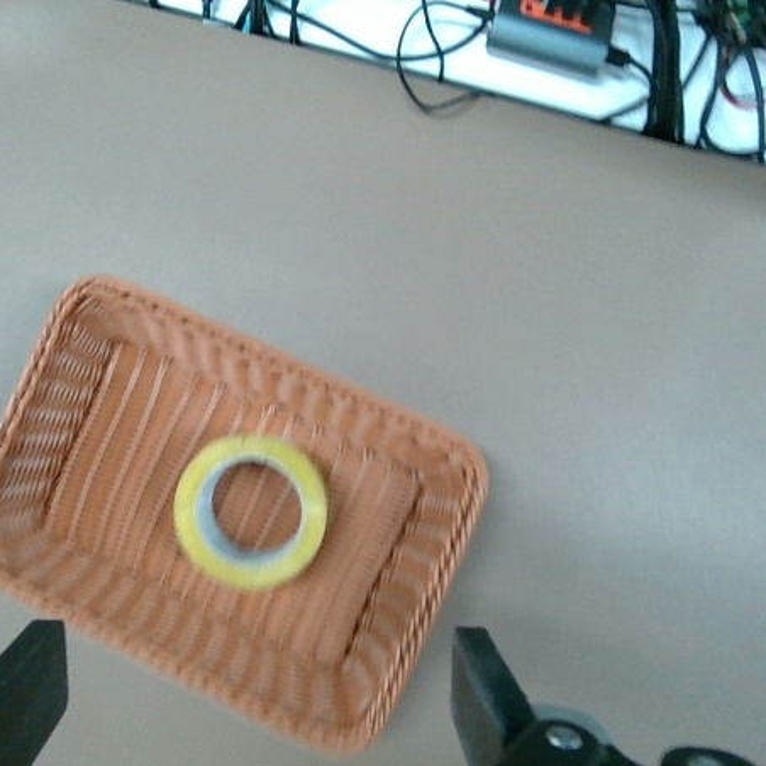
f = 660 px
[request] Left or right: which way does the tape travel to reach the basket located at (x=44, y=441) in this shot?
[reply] left
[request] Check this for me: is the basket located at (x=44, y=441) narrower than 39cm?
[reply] Yes.
